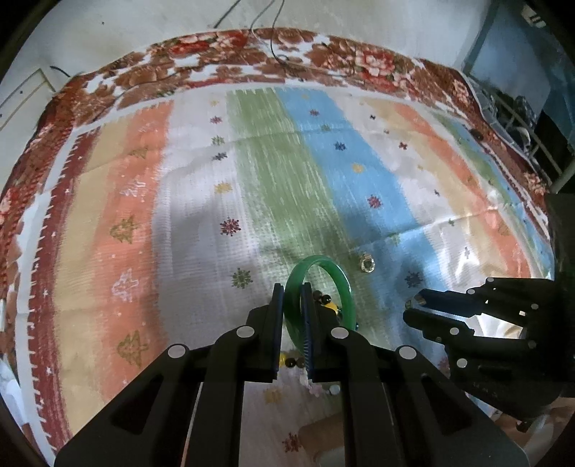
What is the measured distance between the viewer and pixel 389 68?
60.5 centimetres

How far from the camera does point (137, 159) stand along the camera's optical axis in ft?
0.89

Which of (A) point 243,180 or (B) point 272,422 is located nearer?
(B) point 272,422

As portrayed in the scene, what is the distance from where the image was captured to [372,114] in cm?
42.9

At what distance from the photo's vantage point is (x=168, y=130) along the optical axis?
12.24 inches

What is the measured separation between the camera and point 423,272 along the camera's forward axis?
0.24 metres

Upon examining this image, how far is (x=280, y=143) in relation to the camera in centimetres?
32.3

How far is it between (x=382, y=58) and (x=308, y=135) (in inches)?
25.74

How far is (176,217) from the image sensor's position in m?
0.23

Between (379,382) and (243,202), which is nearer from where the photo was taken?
(379,382)

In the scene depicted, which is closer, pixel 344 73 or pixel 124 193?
pixel 124 193

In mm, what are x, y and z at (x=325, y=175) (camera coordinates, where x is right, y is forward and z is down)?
(48, 300, -87)

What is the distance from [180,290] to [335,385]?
177 mm

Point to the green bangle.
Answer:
(343, 284)

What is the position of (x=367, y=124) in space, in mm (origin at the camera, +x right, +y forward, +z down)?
(158, 399, -235)

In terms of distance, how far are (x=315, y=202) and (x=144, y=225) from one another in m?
0.21

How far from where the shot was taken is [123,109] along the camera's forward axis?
0.34 m

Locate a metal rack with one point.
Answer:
(521, 118)

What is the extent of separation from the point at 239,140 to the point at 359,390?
1.134ft
